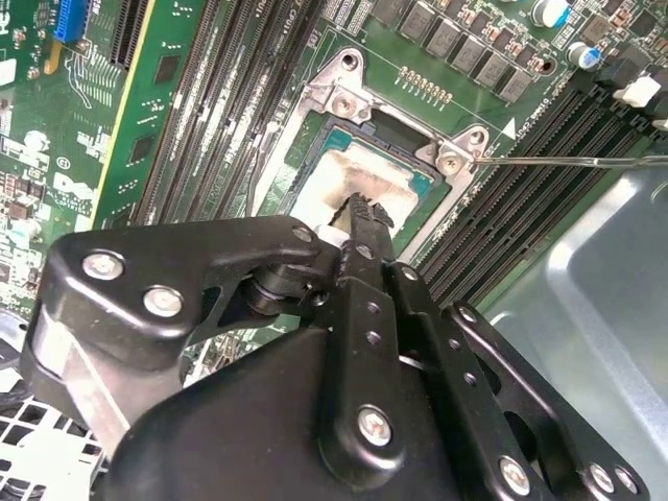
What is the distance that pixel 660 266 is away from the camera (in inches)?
5.68

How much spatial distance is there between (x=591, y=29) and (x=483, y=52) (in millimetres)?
35

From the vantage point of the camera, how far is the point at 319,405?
68mm

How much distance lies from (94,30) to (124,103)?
4.3 cm

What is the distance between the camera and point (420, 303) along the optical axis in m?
0.114

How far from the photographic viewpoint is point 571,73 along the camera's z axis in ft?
0.474

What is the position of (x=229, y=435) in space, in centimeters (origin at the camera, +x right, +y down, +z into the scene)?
(-1.4, 2.6, 5.6)

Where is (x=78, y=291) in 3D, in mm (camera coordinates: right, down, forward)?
(-39, 7, 63)

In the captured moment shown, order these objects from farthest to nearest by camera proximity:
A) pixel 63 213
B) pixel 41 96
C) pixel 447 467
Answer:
pixel 63 213, pixel 41 96, pixel 447 467

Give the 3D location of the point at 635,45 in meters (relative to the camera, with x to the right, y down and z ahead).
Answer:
(0.103, -0.069, 0.140)

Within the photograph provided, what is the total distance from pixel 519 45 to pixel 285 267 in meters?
0.111

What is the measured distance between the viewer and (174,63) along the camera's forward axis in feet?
0.431

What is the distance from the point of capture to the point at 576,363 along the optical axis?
6.09 inches

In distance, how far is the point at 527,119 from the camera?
0.505 feet

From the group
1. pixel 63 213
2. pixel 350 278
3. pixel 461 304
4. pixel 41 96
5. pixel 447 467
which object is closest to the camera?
pixel 447 467

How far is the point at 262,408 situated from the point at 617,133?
0.164 meters

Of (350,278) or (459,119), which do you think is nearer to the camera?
(350,278)

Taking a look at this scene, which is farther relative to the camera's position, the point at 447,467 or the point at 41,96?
the point at 41,96

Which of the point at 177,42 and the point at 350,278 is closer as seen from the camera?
the point at 350,278

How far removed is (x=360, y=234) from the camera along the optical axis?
135 millimetres

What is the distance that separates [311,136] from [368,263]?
0.203 feet

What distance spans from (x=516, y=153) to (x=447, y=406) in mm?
118

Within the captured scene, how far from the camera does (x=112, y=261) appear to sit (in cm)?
7.1
